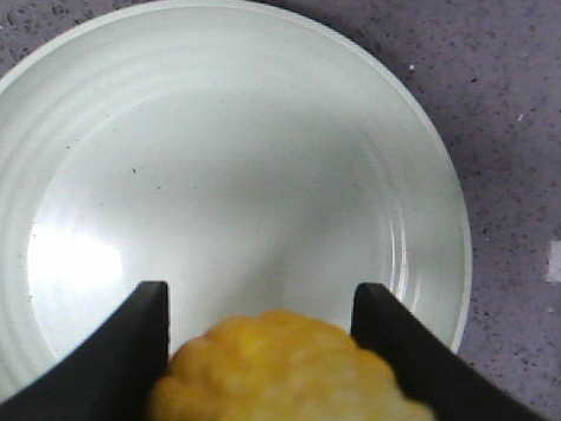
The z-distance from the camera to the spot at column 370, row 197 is 245 mm.
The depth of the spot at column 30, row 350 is 228 mm.
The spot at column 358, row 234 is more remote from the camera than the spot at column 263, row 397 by 159 mm.
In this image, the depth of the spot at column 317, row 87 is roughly 229 mm.
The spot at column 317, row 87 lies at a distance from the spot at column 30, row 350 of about 150 mm.
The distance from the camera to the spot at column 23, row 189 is 218 mm.
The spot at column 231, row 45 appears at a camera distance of 219 mm.
